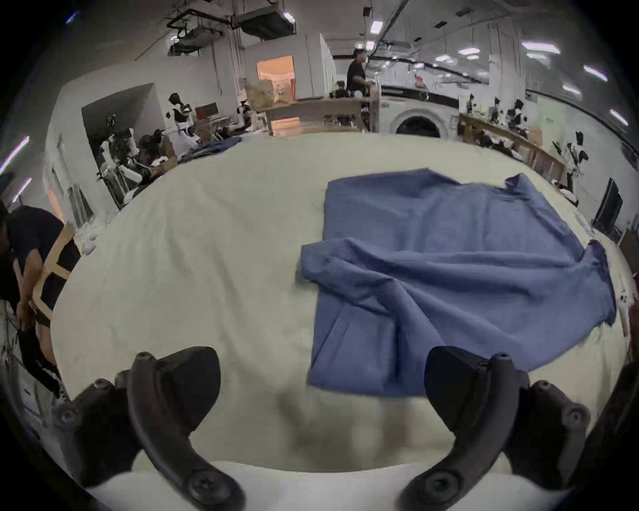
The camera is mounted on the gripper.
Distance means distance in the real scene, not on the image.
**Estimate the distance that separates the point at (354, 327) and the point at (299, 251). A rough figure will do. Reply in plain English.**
About 0.10 m.

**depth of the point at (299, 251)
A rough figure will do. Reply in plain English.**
0.20 m or so.

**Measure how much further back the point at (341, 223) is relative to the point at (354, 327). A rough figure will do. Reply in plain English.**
I'd say 0.09 m.

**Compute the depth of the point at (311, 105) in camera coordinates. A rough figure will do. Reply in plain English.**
It's about 1.04 m away.

